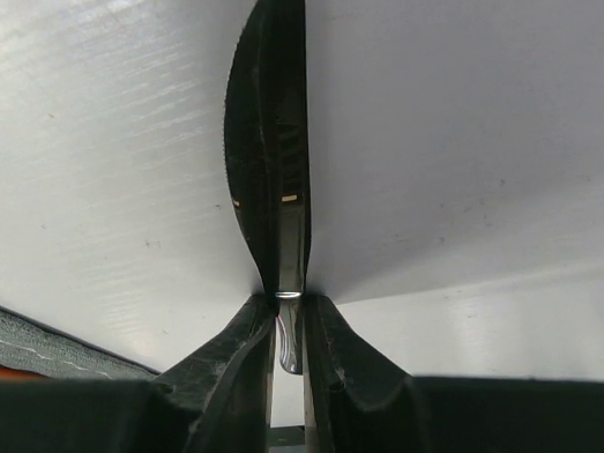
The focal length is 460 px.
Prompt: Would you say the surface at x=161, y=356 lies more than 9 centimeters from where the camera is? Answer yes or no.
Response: Yes

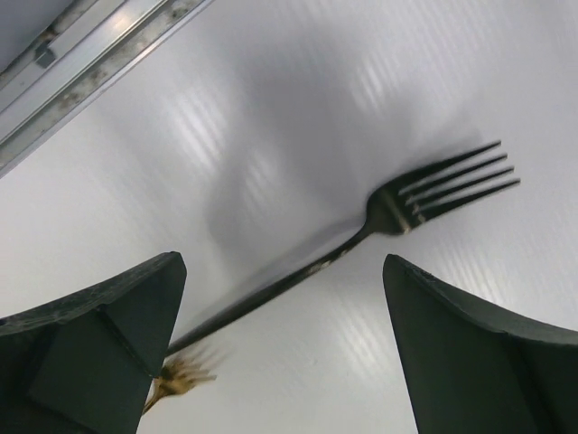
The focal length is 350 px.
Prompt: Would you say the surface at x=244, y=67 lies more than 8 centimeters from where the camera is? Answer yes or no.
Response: Yes

